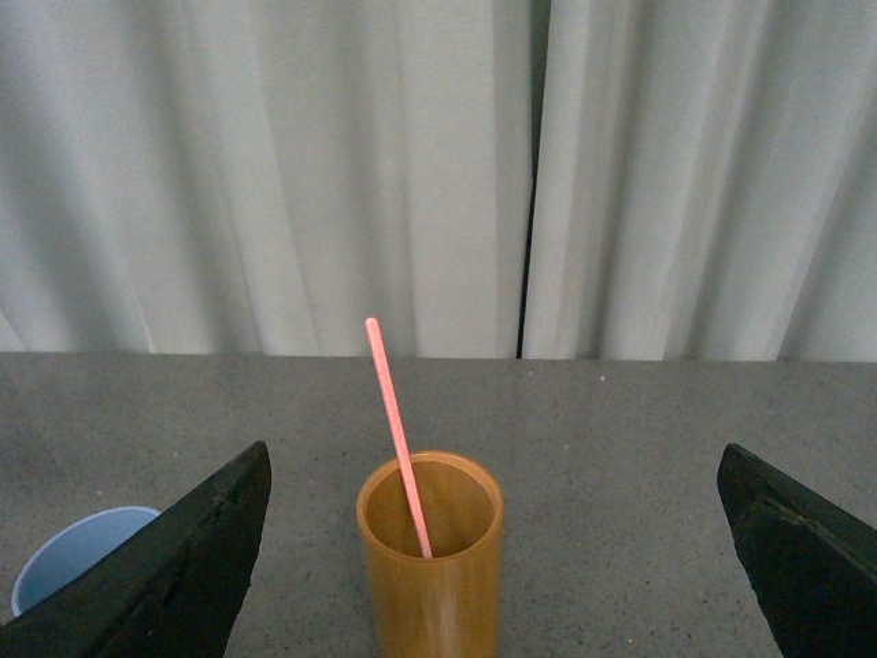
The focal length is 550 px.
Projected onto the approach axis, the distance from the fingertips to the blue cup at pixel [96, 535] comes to 14.3 cm.
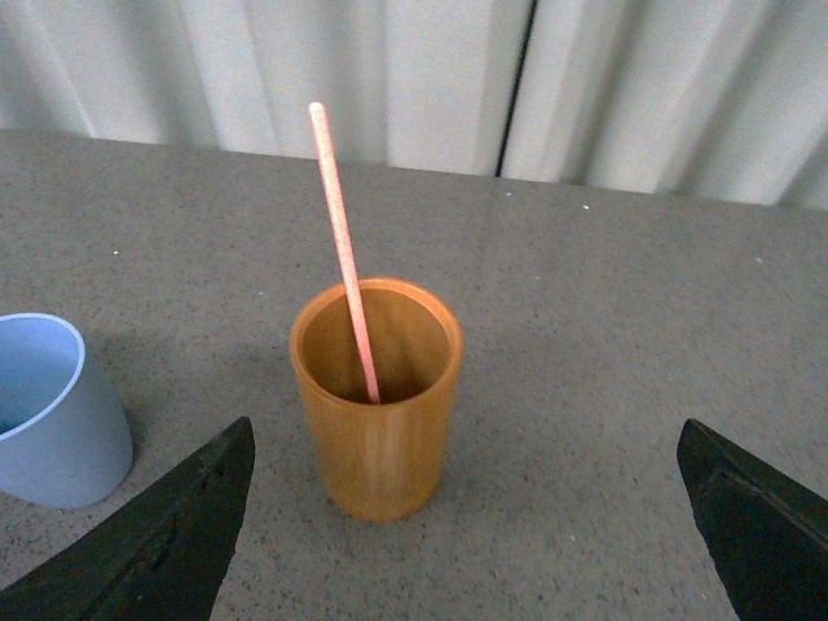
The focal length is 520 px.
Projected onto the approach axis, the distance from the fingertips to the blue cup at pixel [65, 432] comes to 10.8 cm.
